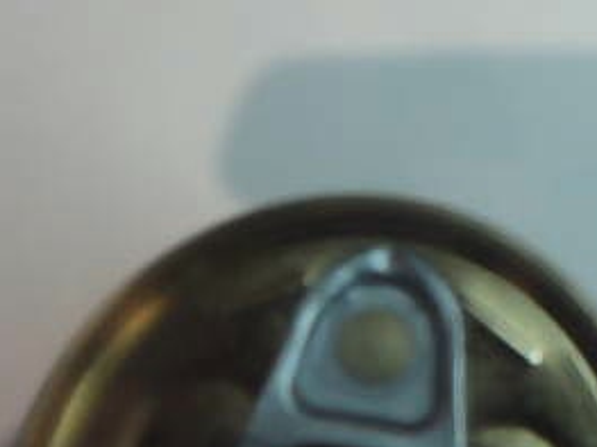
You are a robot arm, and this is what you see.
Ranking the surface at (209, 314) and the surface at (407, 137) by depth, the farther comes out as the surface at (407, 137).
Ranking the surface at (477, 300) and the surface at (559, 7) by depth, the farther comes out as the surface at (559, 7).
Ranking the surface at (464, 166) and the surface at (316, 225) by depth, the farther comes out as the surface at (464, 166).
